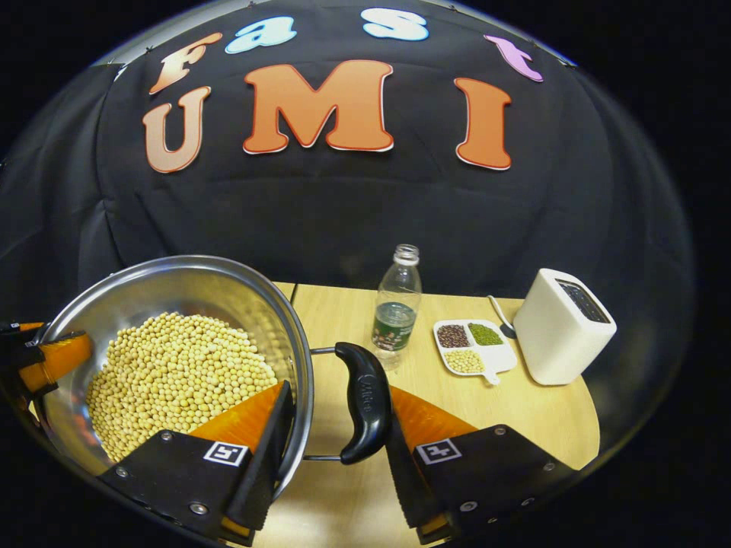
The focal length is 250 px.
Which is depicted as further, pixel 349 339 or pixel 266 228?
pixel 266 228

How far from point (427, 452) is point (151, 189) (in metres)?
0.83

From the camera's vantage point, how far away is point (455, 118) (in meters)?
0.45

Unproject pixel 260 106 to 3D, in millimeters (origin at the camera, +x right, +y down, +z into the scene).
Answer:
(-226, -457, 404)

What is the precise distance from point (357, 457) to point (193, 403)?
14.1 cm

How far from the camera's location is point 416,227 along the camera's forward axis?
0.61 meters

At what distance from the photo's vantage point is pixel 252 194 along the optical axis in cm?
52.8

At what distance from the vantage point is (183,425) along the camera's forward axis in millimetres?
107

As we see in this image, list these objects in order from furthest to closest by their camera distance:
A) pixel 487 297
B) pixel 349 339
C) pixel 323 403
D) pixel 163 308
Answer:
1. pixel 487 297
2. pixel 349 339
3. pixel 323 403
4. pixel 163 308

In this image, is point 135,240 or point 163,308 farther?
point 135,240

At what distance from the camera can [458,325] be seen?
1.567ft

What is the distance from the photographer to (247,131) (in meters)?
0.44

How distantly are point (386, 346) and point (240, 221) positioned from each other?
50.4cm

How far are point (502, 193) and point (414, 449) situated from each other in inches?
26.70

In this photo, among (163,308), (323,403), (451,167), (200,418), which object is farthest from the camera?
(451,167)

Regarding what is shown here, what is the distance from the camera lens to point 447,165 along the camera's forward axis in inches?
20.38

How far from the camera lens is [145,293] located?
0.17 metres

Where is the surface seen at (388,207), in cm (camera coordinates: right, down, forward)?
(6.0, -18.4, 57.6)

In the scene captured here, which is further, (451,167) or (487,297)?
(487,297)

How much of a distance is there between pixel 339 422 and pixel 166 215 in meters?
0.74

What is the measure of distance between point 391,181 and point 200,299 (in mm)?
496

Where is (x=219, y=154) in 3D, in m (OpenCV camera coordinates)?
(-0.345, -0.345, 0.454)

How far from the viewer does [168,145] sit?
0.40m
